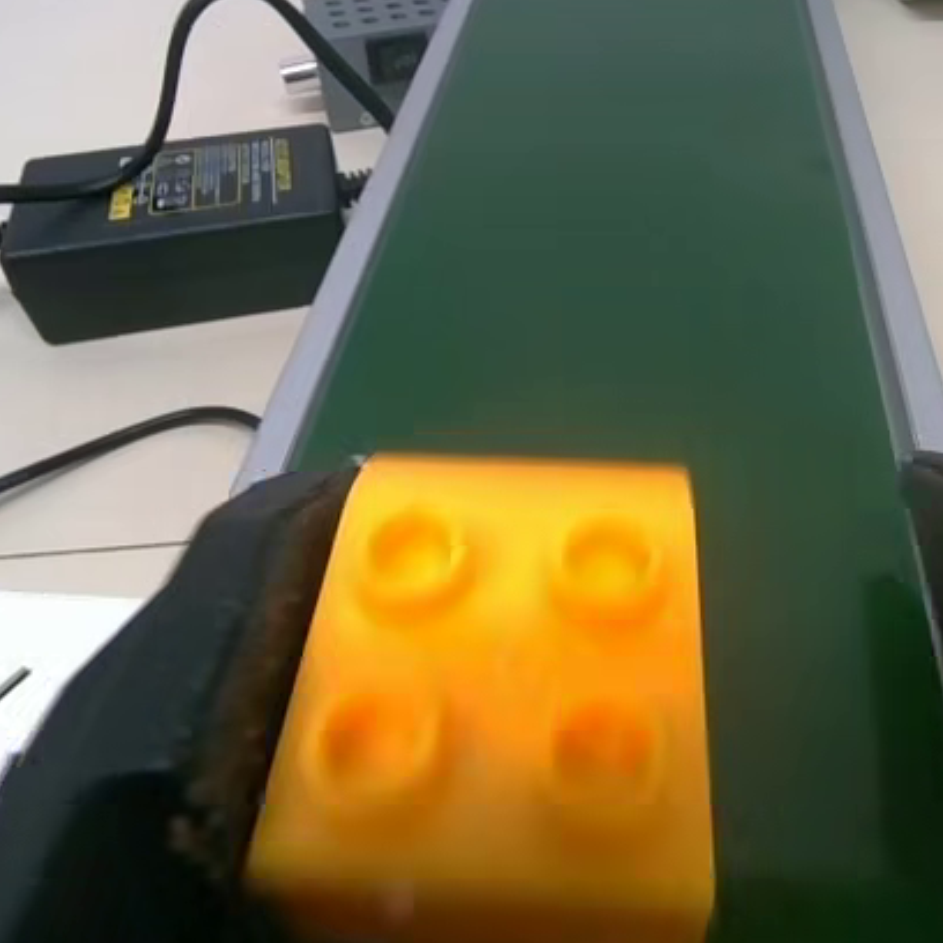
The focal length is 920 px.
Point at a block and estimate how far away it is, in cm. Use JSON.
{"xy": [493, 685], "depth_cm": 7.3}
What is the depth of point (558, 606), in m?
0.078
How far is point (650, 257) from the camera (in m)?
0.153
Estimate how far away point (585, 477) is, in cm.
9.0
